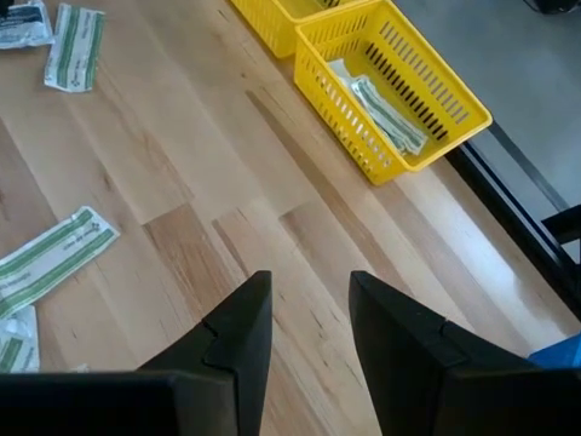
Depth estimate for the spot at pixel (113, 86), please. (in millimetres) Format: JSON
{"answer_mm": 307}
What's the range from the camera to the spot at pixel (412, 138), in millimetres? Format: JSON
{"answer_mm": 368}
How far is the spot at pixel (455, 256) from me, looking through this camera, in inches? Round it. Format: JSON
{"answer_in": 13}
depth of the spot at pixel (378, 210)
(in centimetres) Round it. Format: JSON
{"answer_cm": 33}
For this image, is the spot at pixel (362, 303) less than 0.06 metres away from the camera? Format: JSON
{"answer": false}
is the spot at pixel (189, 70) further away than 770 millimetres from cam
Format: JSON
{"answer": false}
